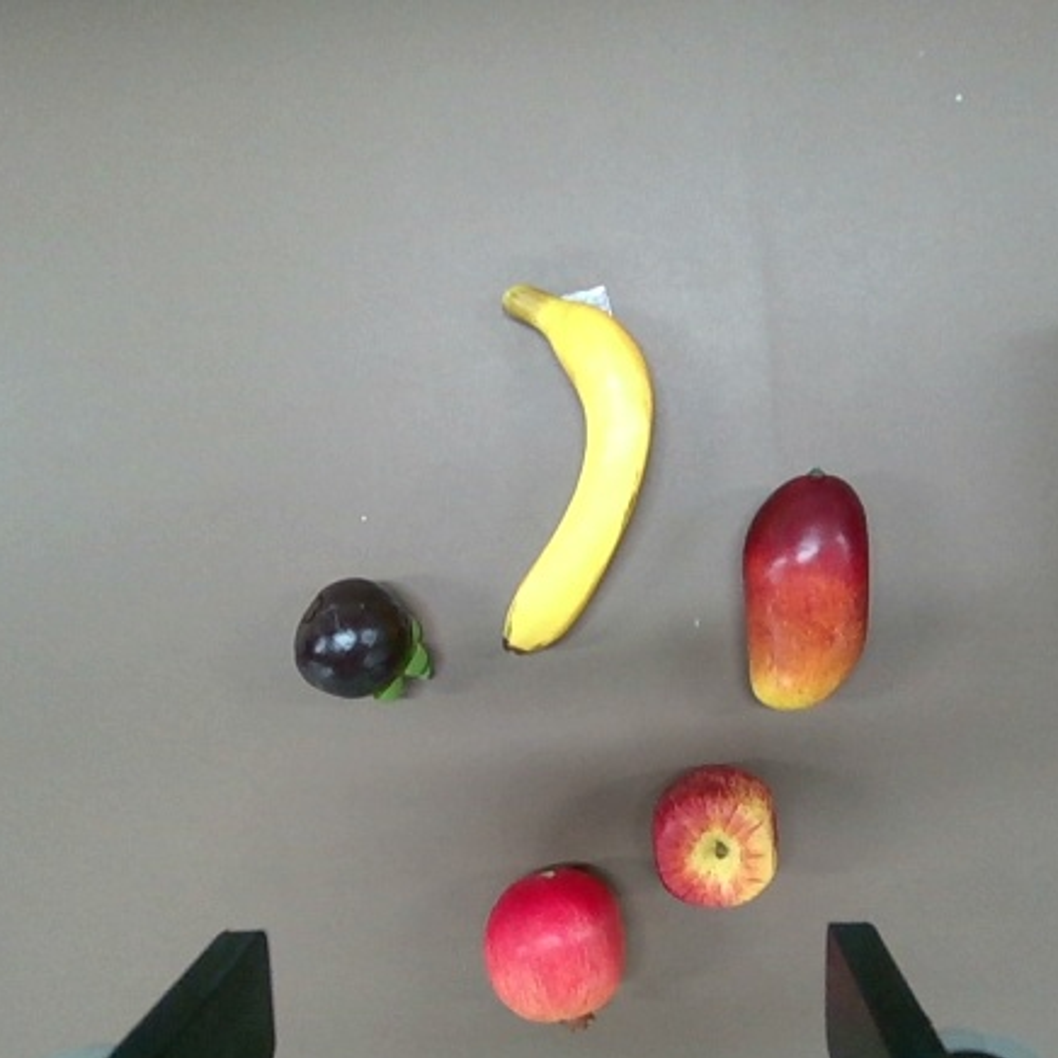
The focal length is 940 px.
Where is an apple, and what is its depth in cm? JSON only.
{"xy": [719, 835], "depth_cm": 47.0}
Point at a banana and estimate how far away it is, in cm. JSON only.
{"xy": [586, 474], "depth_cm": 47.6}
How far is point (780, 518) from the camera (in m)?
0.461
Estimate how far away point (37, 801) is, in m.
0.553
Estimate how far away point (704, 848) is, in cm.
47.2
